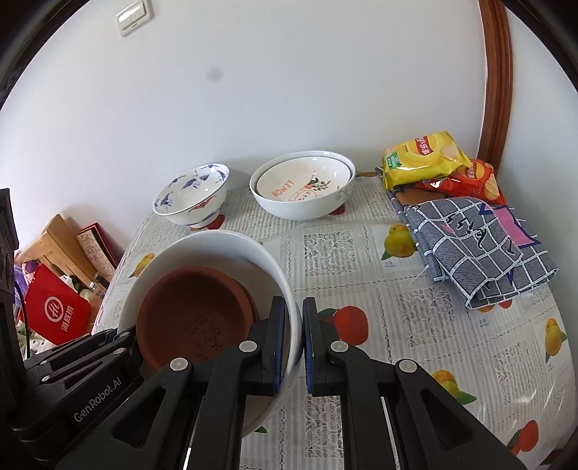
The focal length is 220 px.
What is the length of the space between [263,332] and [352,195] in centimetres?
38.8

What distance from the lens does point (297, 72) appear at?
34.6 cm

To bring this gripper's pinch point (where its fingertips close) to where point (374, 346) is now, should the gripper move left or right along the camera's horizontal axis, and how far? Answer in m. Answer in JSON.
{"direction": "right", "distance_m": 0.094}

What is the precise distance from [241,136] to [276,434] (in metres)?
0.532

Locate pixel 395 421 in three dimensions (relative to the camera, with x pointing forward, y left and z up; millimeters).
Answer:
(51, -33, -57)

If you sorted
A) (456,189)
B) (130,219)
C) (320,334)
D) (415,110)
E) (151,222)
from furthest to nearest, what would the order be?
(130,219) > (151,222) > (415,110) > (456,189) > (320,334)

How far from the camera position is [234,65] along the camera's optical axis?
12.92 inches

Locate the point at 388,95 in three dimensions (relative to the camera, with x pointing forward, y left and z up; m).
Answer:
(0.372, -0.208, 0.328)

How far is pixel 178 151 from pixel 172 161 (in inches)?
1.31

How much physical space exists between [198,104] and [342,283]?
1.508 ft

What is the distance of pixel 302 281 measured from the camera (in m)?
0.312

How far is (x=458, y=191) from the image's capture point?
34.2 cm

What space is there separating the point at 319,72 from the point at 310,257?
1.210 ft

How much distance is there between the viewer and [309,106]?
15.81 inches

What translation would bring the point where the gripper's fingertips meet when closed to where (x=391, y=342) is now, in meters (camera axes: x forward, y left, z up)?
(0.100, -0.114, -0.077)

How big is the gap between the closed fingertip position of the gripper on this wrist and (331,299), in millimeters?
167

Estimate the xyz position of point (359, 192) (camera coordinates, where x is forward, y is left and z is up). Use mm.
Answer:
(433, -134, 110)

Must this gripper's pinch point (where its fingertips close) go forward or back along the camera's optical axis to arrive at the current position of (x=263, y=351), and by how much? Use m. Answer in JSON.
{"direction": "back", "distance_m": 0.052}

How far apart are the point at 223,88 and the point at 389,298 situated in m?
0.492

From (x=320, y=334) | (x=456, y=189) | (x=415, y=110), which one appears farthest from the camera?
(x=415, y=110)

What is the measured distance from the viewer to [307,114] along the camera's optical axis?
413 millimetres

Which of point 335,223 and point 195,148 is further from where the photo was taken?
point 195,148

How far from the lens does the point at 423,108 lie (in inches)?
14.94

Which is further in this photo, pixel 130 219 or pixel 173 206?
pixel 130 219

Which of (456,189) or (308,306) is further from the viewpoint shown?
(456,189)

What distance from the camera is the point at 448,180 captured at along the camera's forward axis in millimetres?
348

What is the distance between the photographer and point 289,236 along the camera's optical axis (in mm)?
373
